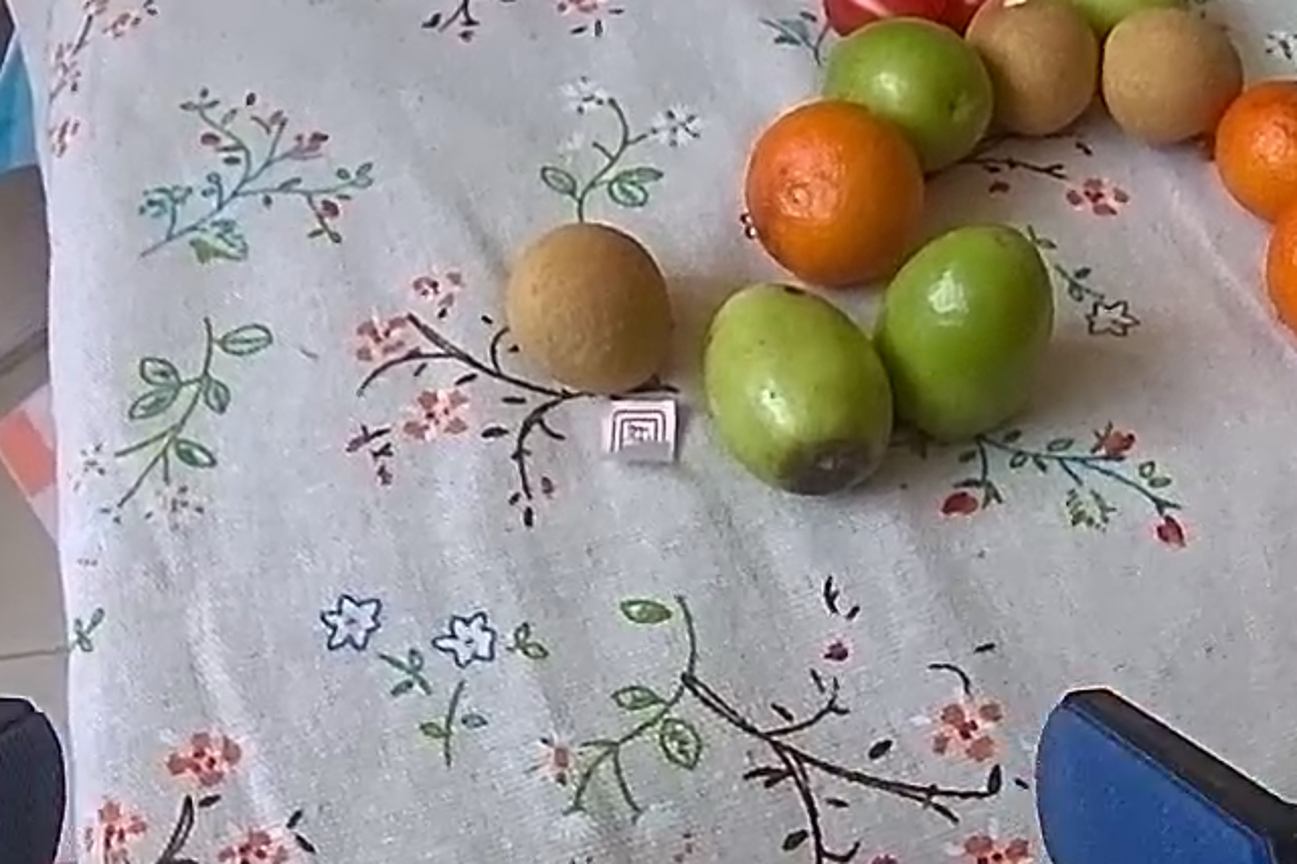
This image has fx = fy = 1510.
Input: Picture this frame reflected across its vertical center line. On which side of the brown round fruit at column 581, row 286, left or right, does the green fruit at column 796, row 395 land?
Output: left
Input: A hand sweeping in sideways from the right side of the frame would come level with which one first, the brown round fruit at column 581, row 286 or the green fruit at column 796, row 395?
Output: the green fruit
